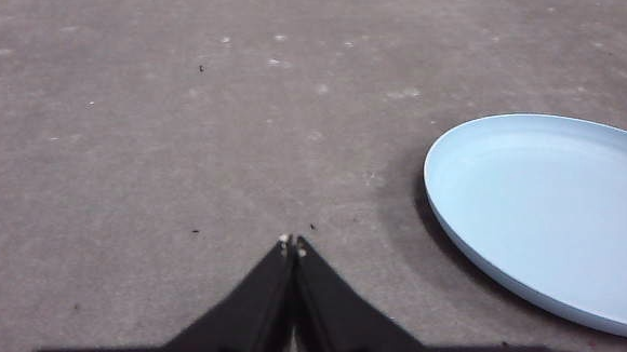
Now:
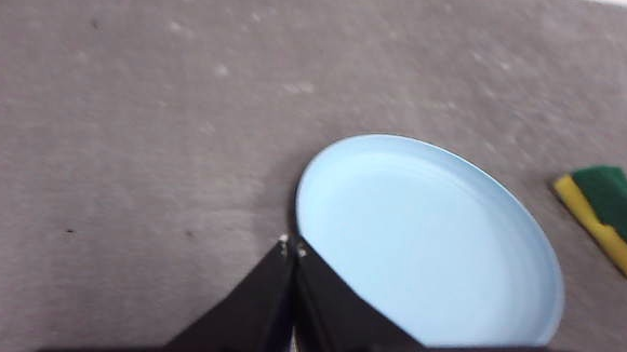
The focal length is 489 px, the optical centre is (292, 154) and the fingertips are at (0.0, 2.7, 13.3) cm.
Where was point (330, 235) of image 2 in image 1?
[467, 216]
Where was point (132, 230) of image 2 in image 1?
[255, 227]
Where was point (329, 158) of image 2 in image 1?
[450, 142]
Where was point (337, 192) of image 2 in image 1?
[468, 176]
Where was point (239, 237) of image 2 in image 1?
[366, 226]
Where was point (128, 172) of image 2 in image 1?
[245, 178]
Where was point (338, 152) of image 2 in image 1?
[459, 137]
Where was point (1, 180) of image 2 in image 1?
[129, 195]
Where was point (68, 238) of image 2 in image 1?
[195, 237]
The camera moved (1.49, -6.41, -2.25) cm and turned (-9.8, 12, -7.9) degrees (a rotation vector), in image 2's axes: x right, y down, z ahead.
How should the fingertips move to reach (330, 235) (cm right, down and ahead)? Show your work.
In image 1: (467, 216)
Lens distortion: small
With the camera's turn undone = (467, 216) rotated by (9.8, -12, 7.9) degrees = (353, 146)
Parallax in y = 146 − 235 = -89 px
Pixels from centre = 146 − 154 = -8 px
Depth = (focal length × move down − pixels from centre × move ahead) ÷ parallax = (489 × (-6.41) − (-8) × (-2.25)) ÷ (-89) = (-3134.49 − 18) ÷ (-89) = -3152.49 ÷ (-89) = 35.4 cm
Right of the camera = (x − centre x) × depth ÷ focal length = (330 − 292) × 35.4 ÷ 489 = 2.8 cm
Down from the camera = (y − centre y) × depth ÷ focal length = (235 − 154) × 35.4 ÷ 489 = 5.9 cm
From the fingertips = (right, down, depth) − fingertips = (2.8, 5.9, 35.4) − (0.0, 2.7, 13.3) = (2.8, 3.2, 22.1) cm
Would closing now pinch that exact spot? no
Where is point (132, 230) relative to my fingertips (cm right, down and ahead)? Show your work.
In image 1: (255, 227)
Lens distortion: small
With the camera's turn undone = (255, 227) rotated by (9.8, -12, 7.9) degrees = (145, 131)
Parallax in y = 131 − 230 = -99 px
Pixels from centre = 131 − 154 = -23 px
Depth = (focal length × move down − pixels from centre × move ahead) ÷ parallax = (489 × (-6.41) − (-23) × (-2.25)) ÷ (-99) = (-3134.49 − 51.75) ÷ (-99) = -3186.24 ÷ (-99) = 32.2 cm
Right of the camera = (x − centre x) × depth ÷ focal length = (132 − 292) × 32.2 ÷ 489 = -10.5 cm
Down from the camera = (y − centre y) × depth ÷ focal length = (230 − 154) × 32.2 ÷ 489 = 5.0 cm
From the fingertips = (right, down, depth) − fingertips = (-10.5, 5.0, 32.2) − (0.0, 2.7, 13.3) = (-10.5, 2.3, 18.9) cm
Would closing now pinch that exact spot? no
